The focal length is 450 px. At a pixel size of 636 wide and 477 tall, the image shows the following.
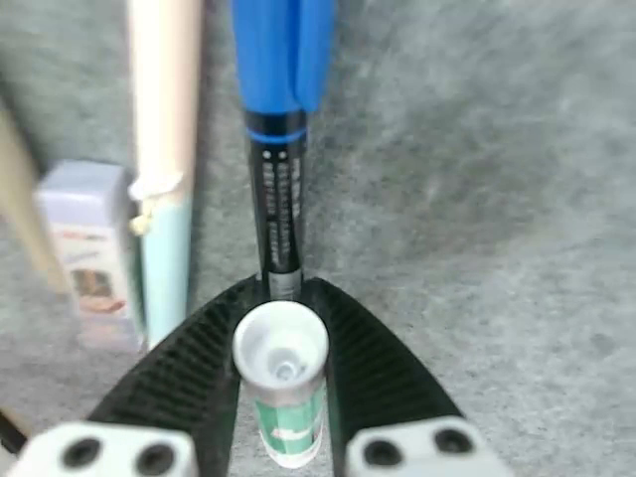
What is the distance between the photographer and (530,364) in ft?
0.534

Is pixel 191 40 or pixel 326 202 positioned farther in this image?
pixel 326 202

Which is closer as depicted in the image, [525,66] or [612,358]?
[525,66]

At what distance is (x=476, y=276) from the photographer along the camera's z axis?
13.6cm

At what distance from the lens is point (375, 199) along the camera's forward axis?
0.118 meters

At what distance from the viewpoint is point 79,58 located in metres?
0.096

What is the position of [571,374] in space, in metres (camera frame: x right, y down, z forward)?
(0.095, 0.051, 0.166)

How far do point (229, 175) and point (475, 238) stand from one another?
0.227 feet

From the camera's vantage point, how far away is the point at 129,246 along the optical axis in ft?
0.403

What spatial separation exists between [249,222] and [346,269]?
33mm

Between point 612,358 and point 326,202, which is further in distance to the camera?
point 612,358

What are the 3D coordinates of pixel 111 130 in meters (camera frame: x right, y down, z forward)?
(-0.047, -0.024, 0.107)

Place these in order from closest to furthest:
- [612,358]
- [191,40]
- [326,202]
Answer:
1. [191,40]
2. [326,202]
3. [612,358]

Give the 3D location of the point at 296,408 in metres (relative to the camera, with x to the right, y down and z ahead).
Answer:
(-0.004, 0.043, 0.111)

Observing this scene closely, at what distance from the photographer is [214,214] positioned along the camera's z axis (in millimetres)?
122

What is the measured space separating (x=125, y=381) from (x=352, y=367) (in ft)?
0.153

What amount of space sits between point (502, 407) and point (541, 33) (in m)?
0.148

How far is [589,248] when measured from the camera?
0.126 m

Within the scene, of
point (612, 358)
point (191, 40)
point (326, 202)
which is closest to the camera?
point (191, 40)

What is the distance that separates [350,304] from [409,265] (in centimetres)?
2.6

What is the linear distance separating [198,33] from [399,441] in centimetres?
8.5

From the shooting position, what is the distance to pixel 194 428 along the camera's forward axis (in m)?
0.081

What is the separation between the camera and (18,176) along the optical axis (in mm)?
110
